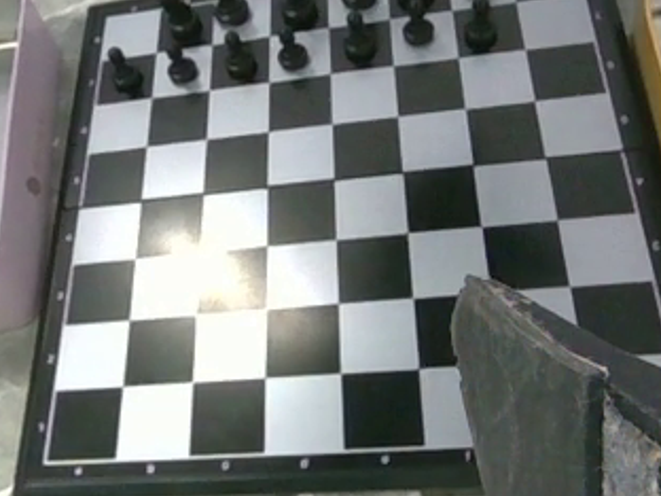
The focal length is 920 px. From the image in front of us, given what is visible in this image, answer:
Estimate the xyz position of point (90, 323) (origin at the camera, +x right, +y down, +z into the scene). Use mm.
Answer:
(-111, 34, 415)

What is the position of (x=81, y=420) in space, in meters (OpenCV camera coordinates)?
(-0.108, 0.074, 0.391)

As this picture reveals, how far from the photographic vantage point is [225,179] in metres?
0.44

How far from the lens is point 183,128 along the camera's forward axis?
46.2cm

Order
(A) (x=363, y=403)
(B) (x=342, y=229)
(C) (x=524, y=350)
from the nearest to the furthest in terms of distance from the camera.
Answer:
1. (C) (x=524, y=350)
2. (A) (x=363, y=403)
3. (B) (x=342, y=229)

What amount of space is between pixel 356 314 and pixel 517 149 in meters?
0.11

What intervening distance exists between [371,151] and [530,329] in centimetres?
32.4

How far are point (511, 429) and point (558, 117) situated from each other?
1.076 ft

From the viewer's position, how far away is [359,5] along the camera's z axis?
0.48 m

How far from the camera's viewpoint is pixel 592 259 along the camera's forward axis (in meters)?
0.40

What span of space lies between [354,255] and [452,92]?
9.8 cm

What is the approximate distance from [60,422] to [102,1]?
0.27 m

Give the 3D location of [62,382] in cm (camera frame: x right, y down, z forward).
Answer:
(-12.0, 6.0, 40.2)

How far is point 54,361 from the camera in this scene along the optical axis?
16.08 inches

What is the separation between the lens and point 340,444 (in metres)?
0.37

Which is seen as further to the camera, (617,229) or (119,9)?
(119,9)

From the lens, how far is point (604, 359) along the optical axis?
0.357 feet

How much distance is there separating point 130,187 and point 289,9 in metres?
0.13

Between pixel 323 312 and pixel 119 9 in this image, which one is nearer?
pixel 323 312

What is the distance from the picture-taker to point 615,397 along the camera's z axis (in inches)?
3.77

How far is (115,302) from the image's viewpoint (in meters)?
0.42

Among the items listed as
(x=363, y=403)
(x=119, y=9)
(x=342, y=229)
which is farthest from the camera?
(x=119, y=9)

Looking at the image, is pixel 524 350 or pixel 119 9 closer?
pixel 524 350
